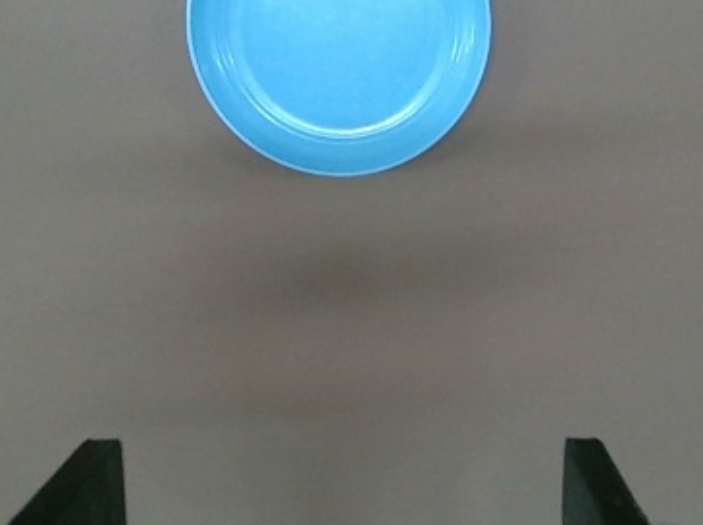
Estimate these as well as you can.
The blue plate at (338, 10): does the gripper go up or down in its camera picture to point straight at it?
up
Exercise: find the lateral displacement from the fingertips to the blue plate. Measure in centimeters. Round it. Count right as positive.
-3
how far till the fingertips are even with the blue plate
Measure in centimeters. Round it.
35
